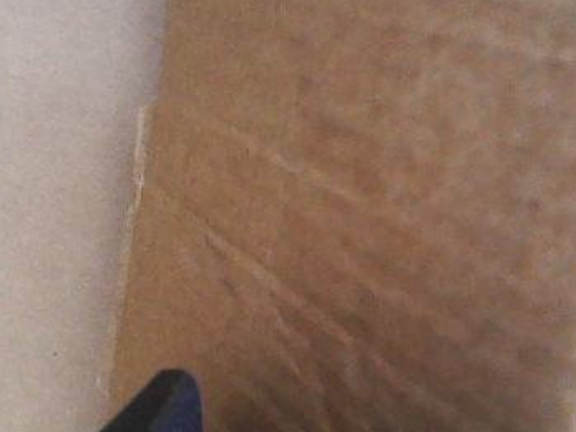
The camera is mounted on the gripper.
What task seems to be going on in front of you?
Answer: The task isn't clear from this view, which only shows a close-up of a creased brown surface beside a pale one.
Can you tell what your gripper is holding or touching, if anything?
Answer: No, that can't be made out here.
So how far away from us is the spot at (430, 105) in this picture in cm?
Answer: About 9.1 centimetres.
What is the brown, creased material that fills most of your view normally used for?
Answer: It looks like cardboard, which is normally used for packaging and boxes.
